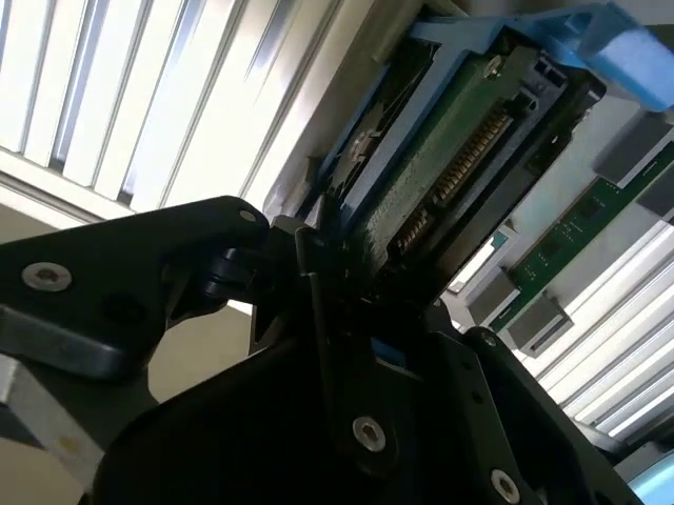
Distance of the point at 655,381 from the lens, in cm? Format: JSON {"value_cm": 31}
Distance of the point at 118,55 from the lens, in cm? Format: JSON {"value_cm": 21}
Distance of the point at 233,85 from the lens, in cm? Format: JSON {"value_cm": 22}
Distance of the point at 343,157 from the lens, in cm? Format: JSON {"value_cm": 19}
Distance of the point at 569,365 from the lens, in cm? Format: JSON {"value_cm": 31}
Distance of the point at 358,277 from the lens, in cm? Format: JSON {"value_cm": 12}
